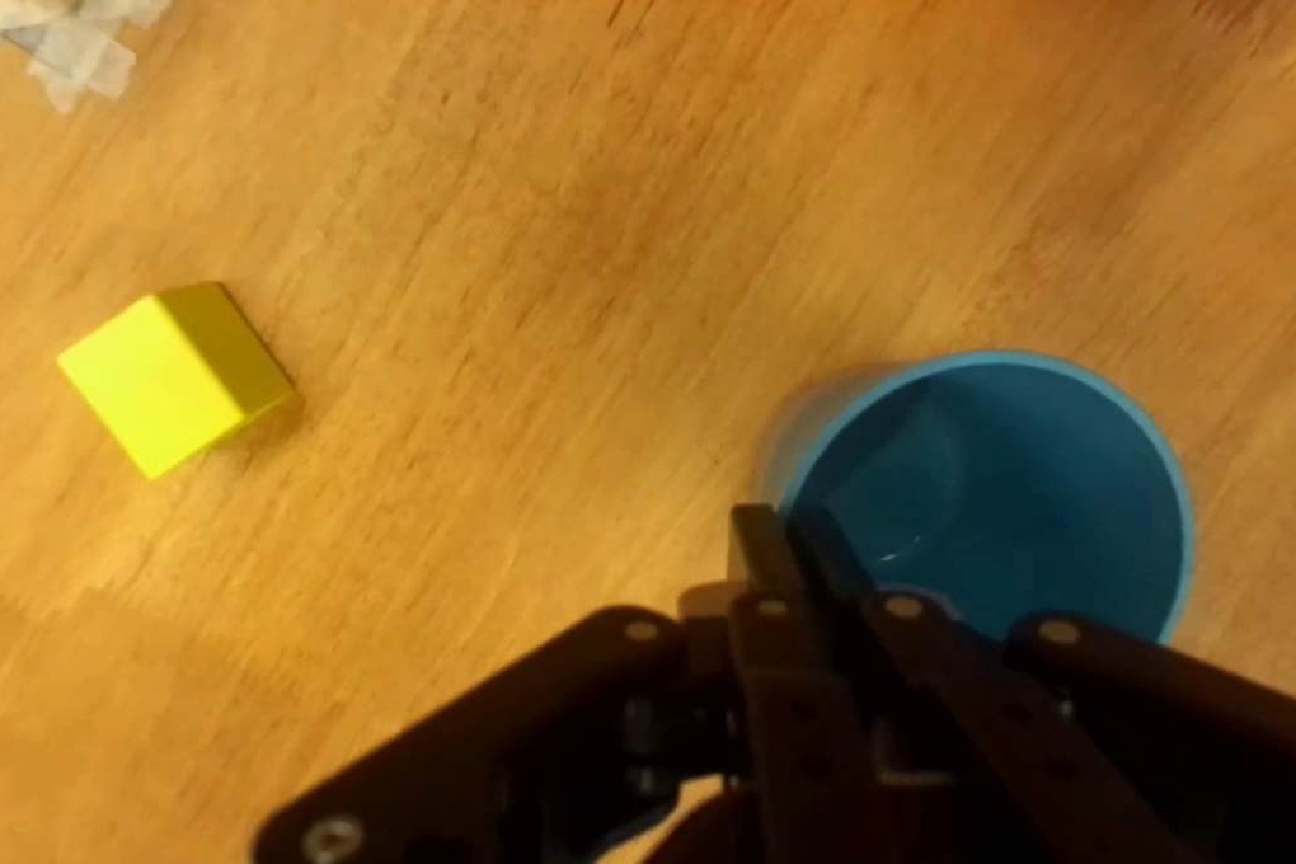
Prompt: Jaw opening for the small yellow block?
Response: 4.0 centimetres

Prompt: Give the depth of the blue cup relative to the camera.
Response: 23.0 centimetres

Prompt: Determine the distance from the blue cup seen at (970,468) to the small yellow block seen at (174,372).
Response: 19.0 centimetres

